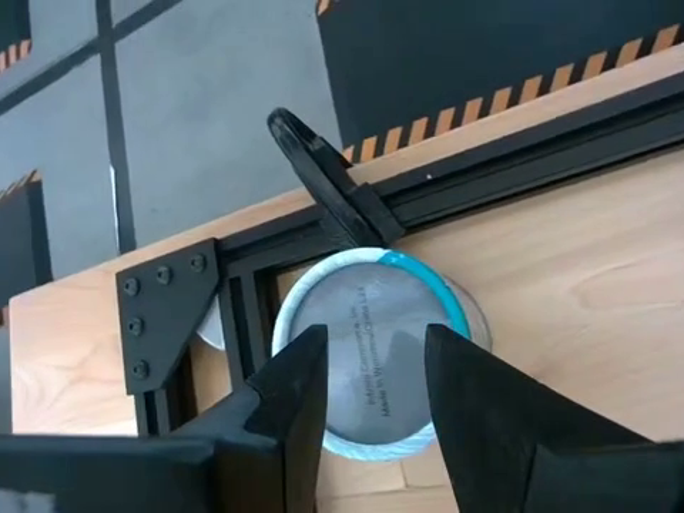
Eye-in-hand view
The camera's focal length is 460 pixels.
<question>Give me the range from the camera to the surface at (543, 421). Give it in centimeters.</question>
<answer>Estimated at 6.3 cm.</answer>
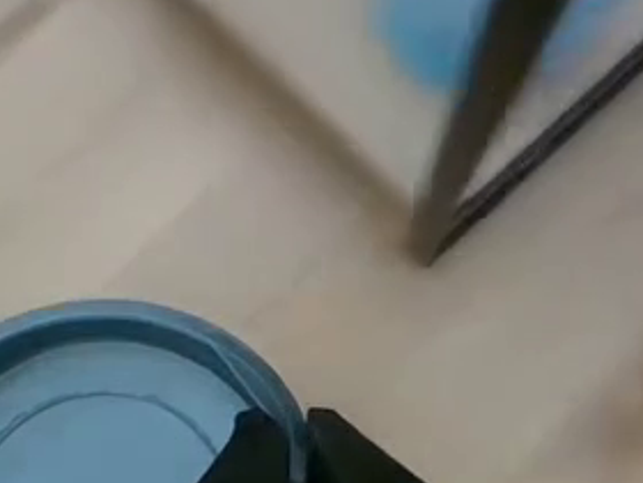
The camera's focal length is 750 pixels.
<question>Give me the range from the camera to the surface at (563, 378). Give it in centimeters.</question>
<answer>Estimated at 25.1 cm.</answer>
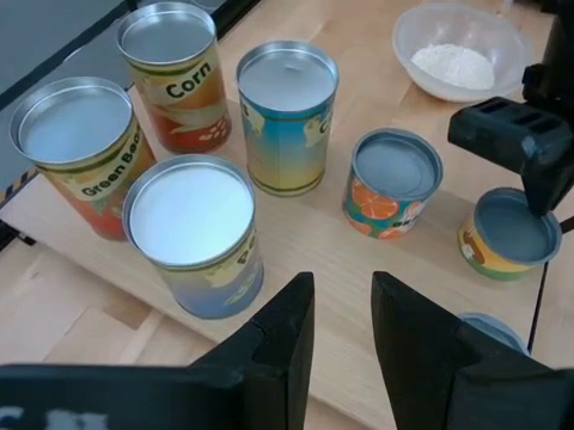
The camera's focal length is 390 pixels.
<question>Give me the range from the camera to the surface at (487, 55). Give it in centimeters.</question>
<answer>Estimated at 47.2 cm.</answer>
